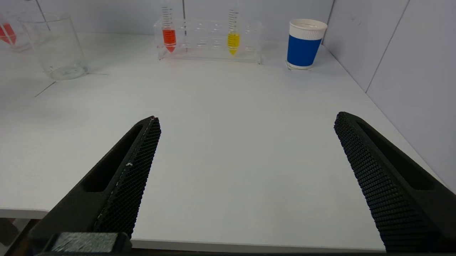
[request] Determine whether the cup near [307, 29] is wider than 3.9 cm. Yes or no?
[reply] Yes
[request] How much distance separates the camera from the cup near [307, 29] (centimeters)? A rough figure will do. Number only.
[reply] 45
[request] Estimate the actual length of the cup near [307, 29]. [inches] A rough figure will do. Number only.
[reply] 4
